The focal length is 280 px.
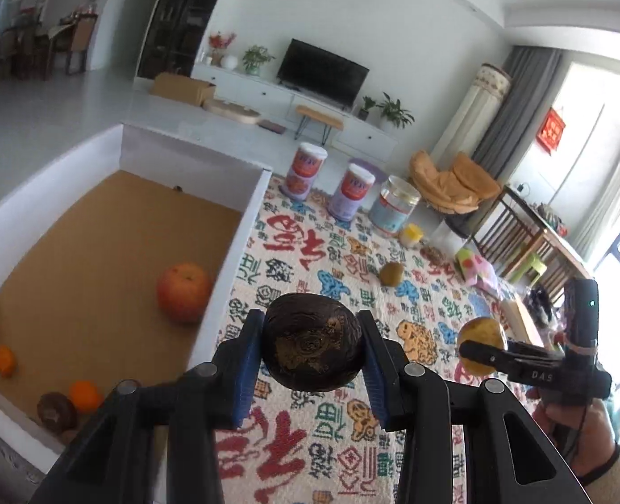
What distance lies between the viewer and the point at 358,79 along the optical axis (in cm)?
239.5

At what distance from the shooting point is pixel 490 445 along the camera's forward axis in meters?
0.05

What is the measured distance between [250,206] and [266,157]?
69.98 inches

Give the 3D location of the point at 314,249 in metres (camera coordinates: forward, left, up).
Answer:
(0.498, -0.009, 0.005)

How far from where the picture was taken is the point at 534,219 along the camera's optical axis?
1.65 meters

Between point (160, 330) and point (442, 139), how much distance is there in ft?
9.90

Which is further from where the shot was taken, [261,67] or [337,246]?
[261,67]

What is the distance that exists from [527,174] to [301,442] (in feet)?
9.25

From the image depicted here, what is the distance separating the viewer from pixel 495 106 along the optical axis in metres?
2.05

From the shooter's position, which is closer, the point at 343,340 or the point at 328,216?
the point at 343,340

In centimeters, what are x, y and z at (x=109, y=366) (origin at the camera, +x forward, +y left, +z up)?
(20.7, 20.3, -11.8)

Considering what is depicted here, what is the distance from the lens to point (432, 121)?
256.4 centimetres

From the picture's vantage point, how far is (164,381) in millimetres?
228

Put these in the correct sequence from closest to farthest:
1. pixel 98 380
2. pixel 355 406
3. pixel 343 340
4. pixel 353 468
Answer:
pixel 343 340
pixel 98 380
pixel 353 468
pixel 355 406

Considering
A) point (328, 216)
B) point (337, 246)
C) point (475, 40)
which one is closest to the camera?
point (337, 246)

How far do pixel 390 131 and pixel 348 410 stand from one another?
2.92 meters

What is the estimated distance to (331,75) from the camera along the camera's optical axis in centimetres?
239.4

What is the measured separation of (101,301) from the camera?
0.25 metres

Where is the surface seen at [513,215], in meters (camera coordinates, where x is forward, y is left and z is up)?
(1.887, -1.753, 0.305)

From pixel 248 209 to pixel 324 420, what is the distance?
0.27 meters

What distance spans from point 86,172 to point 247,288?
327mm

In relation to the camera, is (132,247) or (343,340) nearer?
(343,340)

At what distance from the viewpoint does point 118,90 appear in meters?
2.00
